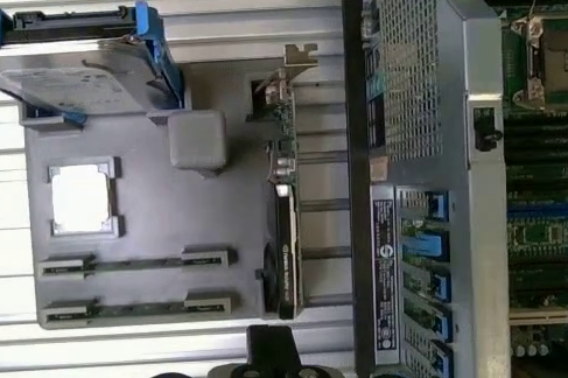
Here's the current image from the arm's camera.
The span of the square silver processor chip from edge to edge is 2in.
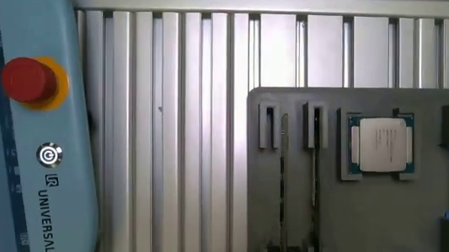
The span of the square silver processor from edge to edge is 2in.
